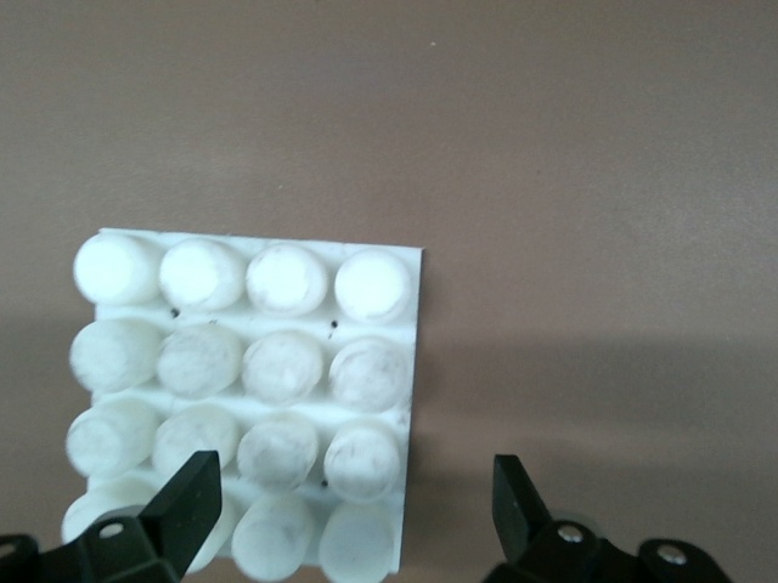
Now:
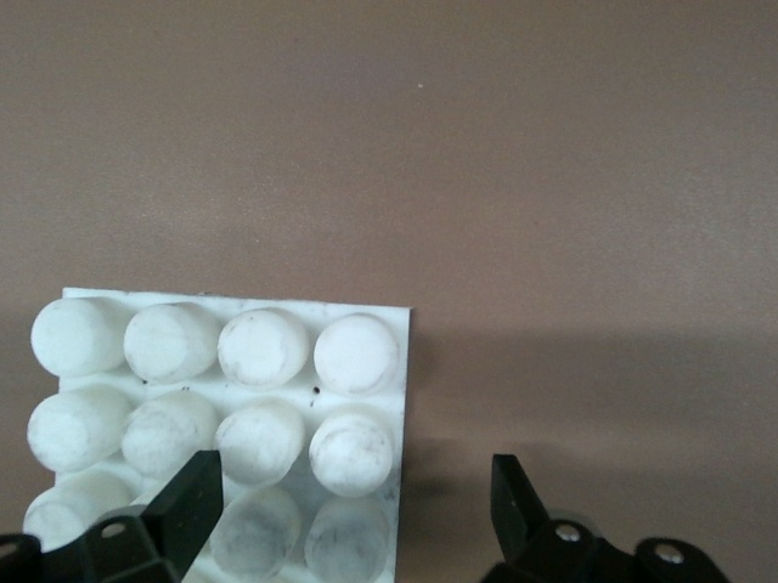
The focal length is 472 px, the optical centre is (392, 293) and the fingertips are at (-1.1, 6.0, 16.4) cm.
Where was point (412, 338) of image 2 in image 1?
[423, 276]
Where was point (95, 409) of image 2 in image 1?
[132, 336]
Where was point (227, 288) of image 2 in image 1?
[253, 230]
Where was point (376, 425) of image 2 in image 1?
[391, 350]
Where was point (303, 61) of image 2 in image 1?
[322, 21]
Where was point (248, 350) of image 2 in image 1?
[275, 278]
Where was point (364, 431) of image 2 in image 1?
[380, 354]
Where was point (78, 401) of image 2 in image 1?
[117, 327]
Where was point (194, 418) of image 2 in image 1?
[223, 344]
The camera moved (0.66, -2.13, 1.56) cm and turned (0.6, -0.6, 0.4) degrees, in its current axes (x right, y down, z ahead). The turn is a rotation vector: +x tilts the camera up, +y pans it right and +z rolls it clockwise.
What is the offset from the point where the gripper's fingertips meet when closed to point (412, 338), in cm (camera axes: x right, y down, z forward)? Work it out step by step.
In image 1: (423, 276)
Lens distortion: small
Without the rotation = (423, 276) rotated by (-0.6, 0.6, -0.4) degrees = (428, 281)
Parallax in y = 281 - 338 = -57 px
Pixels from centre = 281 - 293 = -12 px
Depth = (focal length · move down - pixels from centre · move ahead) / parallax = (472 · (-2.13) - (-12) · 1.56) / (-57) = (-1005.36 - (-18.72)) / (-57) = -986.64 / (-57) = 17.3 cm
Right of the camera = (x - centre x) · depth / focal length = (412 - 392) · 17.3 / 472 = 0.7 cm
Down from the camera = (y - centre y) · depth / focal length = (338 - 293) · 17.3 / 472 = 1.6 cm
From the fingertips = (right, down, depth) - fingertips = (0.7, 1.6, 17.3) - (-1.1, 6.0, 16.4) = (1.8, -4.4, 0.9) cm
Between the fingers? no
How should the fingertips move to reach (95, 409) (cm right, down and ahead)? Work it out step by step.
In image 1: (132, 336)
Lens distortion: small
Without the rotation = (132, 336) rotated by (-0.6, 0.6, -0.4) degrees = (138, 343)
Parallax in y = 343 - 409 = -66 px
Pixels from centre = 343 - 293 = 50 px
Depth = (focal length · move down - pixels from centre · move ahead) / parallax = (472 · (-2.13) - 50 · 1.56) / (-66) = (-1005.36 - 78) / (-66) = -1083.36 / (-66) = 16.4 cm
Right of the camera = (x - centre x) · depth / focal length = (95 - 392) · 16.4 / 472 = -10.3 cm
Down from the camera = (y - centre y) · depth / focal length = (409 - 293) · 16.4 / 472 = 4.0 cm
From the fingertips = (right, down, depth) - fingertips = (-10.3, 4.0, 16.4) - (-1.1, 6.0, 16.4) = (-9.2, -2.0, 0.0) cm
Between the fingers? no
